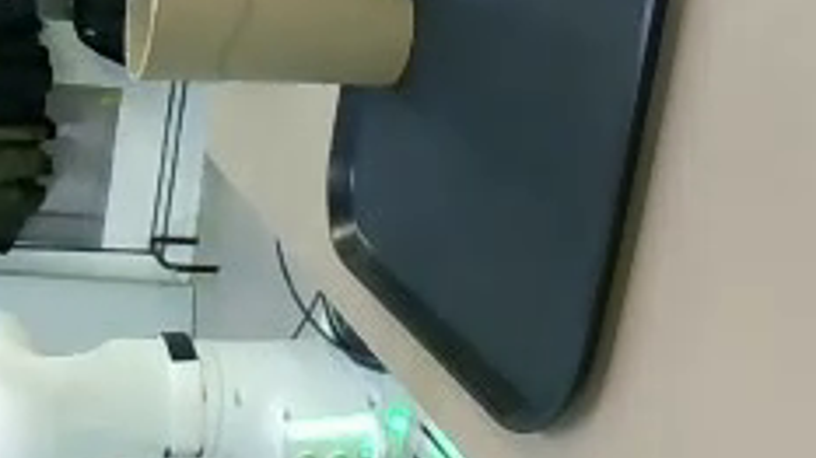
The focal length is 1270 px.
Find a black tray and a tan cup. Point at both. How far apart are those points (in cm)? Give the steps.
Black tray: pixel (478, 183), depth: about 64.9 cm
Tan cup: pixel (222, 12), depth: about 68.3 cm
Difference in the image plane: about 16.4 cm
Depth difference = 68.3 - 64.9 = 3.4 cm
Distance = sqrt(difference in the image plane^2 + depth difference^2) = sqrt(16.4^2 + 3.4^2) = 16.7 cm
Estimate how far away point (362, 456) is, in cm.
106.9
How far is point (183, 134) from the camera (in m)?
4.59
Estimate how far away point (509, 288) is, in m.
0.61
